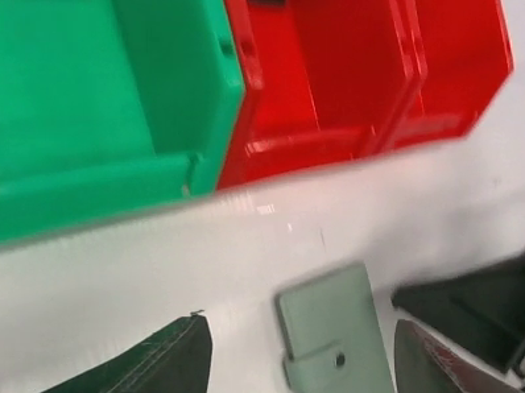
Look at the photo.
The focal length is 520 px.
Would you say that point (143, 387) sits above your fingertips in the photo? no
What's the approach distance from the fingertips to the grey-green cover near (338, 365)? 79mm
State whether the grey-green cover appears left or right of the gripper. right
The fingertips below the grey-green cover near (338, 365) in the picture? no
